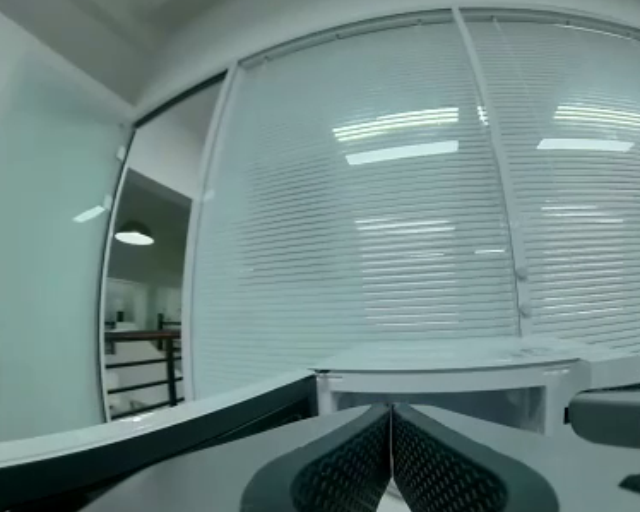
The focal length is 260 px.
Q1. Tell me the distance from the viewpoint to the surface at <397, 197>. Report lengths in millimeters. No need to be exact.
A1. 738mm

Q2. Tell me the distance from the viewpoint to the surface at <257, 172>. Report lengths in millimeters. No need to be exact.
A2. 1004mm

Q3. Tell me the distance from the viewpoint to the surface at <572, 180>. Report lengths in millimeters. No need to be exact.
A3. 506mm

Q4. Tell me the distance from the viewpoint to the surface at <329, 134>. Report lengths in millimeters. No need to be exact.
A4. 906mm

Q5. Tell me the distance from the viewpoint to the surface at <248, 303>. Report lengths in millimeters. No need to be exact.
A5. 877mm

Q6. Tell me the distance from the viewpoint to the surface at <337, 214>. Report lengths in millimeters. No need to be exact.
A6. 810mm

